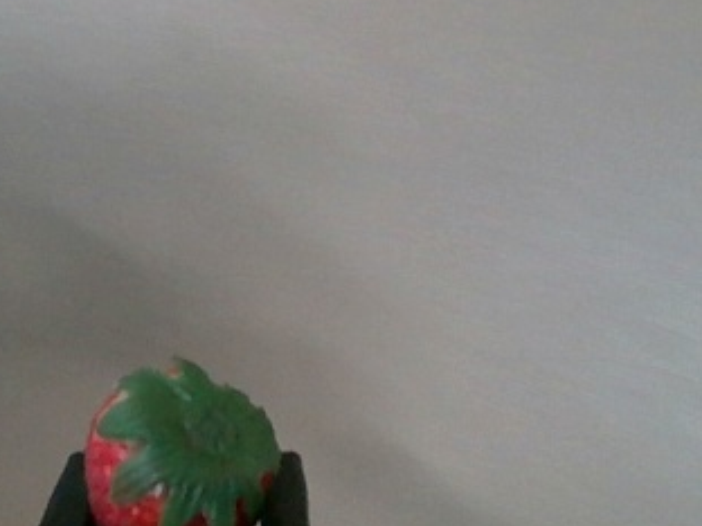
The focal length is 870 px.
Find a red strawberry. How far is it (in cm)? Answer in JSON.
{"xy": [183, 455], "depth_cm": 13.8}
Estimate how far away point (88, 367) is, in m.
0.23
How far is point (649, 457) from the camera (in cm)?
21.5
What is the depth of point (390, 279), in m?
0.22
